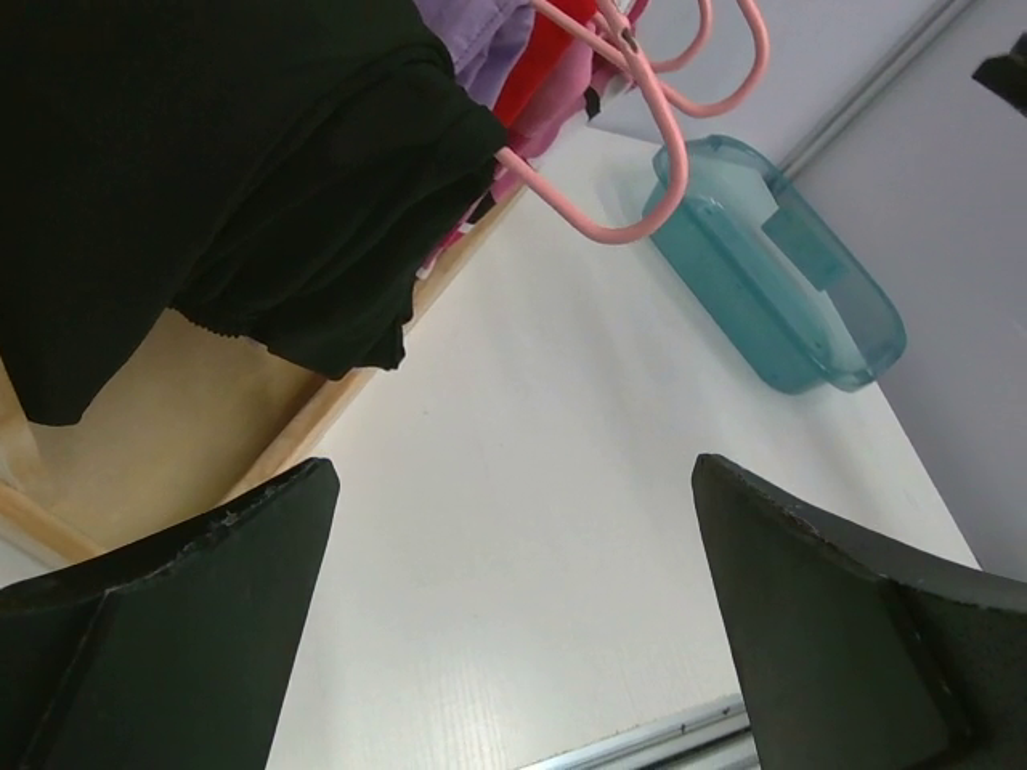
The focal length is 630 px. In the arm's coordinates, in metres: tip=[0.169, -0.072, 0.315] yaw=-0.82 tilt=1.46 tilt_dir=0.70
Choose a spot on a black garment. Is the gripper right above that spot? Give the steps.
Black garment: pixel (254, 167)
Where the gripper would land: (312, 666)
Gap right in the image ≈ -0.074 m
Gap up in the image ≈ 0.076 m
Image right, in the arm's axes = (cos(yaw), sin(yaw)) = (cos(-0.82), sin(-0.82)) = (0.682, -0.731)
Image up, in the arm's axes = (-sin(yaw), cos(yaw)) = (0.731, 0.682)
Move = gap right · image right + gap up · image up = -0.074 · (0.682, -0.731) + 0.076 · (0.731, 0.682) = (0.005, 0.106) m
New position = tip + move = (0.169, -0.072) + (0.005, 0.106) = (0.174, 0.034) m
Length of the move = √(0.005² + 0.106²) = 0.106 m
Lined up (within 0.02 m)? 0.106 ≥ 0.02, so no
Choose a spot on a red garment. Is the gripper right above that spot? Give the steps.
Red garment: pixel (548, 44)
Where the gripper would land: (312, 666)
Gap right in the image ≈ 0.008 m
Gap up in the image ≈ 0.169 m
Image right, in the arm's axes = (cos(yaw), sin(yaw)) = (cos(-0.82), sin(-0.82)) = (0.682, -0.731)
Image up, in the arm's axes = (-sin(yaw), cos(yaw)) = (0.731, 0.682)
Move = gap right · image right + gap up · image up = 0.008 · (0.682, -0.731) + 0.169 · (0.731, 0.682) = (0.129, 0.109) m
New position = tip + move = (0.169, -0.072) + (0.129, 0.109) = (0.298, 0.037) m
Length of the move = √(0.129² + 0.109²) = 0.169 m
Lined up (within 0.02 m)? 0.169 ≥ 0.02, so no
